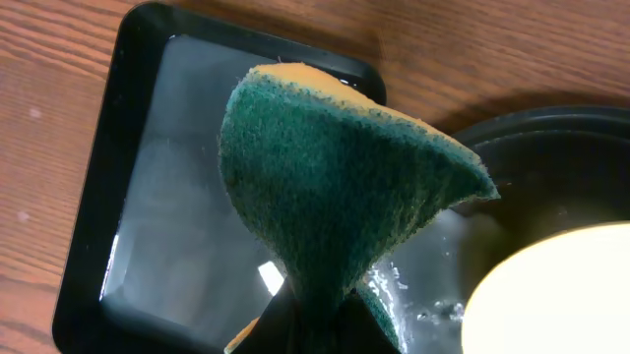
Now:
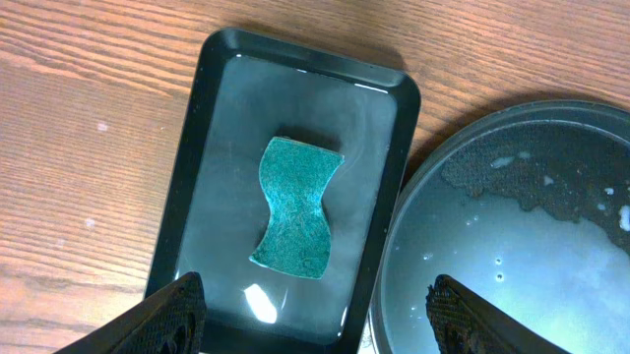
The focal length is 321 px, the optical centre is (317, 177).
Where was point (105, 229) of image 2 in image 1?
[39, 225]
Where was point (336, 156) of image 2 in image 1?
hidden
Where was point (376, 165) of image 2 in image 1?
hidden
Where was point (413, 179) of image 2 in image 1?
hidden
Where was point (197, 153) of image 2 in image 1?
[129, 150]
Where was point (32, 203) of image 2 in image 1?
out of view
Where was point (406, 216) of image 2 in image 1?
hidden
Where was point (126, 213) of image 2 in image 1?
[60, 210]
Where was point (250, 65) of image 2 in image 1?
[194, 48]
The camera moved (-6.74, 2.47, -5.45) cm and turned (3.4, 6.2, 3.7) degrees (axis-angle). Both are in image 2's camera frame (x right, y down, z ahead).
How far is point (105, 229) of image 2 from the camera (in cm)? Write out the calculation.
In image 1: (39, 225)
Lens distortion: small
Corrected for the turn = (39, 225) rotated by (-3.4, -6.2, -3.7) degrees = (-28, 273)
Parallax in x = -28 - 105 = -133 px
Pixels from centre = -28 - 317 = -345 px
Depth = (focal length * move right - pixels from centre * move ahead) / parallax = (321 * (-6.74) - (-345) * (-5.45)) / (-133) = (-2163.54 - 1880.25) / (-133) = -4043.79 / (-133) = 30.4 cm
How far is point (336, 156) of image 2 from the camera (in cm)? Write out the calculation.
In image 1: hidden, so can't triangulate
Estimated depth: about 27.6 cm
